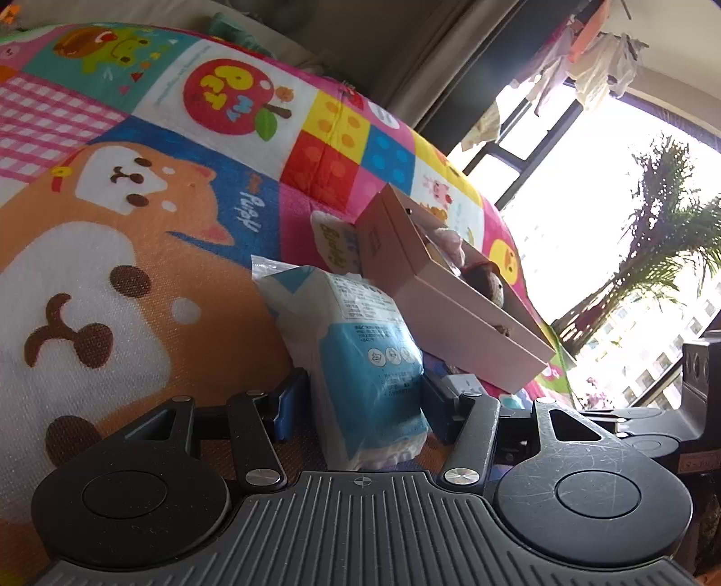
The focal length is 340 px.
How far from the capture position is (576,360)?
1.548 meters

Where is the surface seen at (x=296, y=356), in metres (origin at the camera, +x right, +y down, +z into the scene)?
(-0.030, 0.026, 0.150)

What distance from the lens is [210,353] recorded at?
0.144 meters

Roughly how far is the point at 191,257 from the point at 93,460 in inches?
5.87

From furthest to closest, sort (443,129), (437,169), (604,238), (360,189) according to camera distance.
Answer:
(604,238)
(443,129)
(437,169)
(360,189)

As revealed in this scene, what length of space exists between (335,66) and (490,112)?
827 millimetres

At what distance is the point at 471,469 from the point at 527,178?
3009 millimetres

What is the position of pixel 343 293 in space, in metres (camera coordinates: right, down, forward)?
(-0.008, -0.002, 0.153)

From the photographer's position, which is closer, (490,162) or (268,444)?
(268,444)

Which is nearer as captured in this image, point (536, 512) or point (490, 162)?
point (536, 512)

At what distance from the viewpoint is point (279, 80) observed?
1.270ft

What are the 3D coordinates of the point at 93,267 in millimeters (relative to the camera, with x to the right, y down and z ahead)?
(-131, -15, 126)

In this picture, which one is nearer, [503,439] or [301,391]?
[503,439]

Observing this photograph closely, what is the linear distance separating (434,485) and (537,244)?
2.757 meters

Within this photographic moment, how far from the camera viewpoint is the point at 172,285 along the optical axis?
6.18 inches

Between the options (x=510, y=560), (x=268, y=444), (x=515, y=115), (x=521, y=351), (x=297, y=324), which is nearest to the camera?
(x=510, y=560)

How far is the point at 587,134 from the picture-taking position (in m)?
2.096

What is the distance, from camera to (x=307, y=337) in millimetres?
145

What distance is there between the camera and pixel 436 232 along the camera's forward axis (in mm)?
407

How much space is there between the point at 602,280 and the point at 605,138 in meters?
1.378

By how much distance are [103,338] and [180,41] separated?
0.434m

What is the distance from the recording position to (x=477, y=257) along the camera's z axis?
1.500 ft

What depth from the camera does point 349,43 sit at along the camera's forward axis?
1037 mm
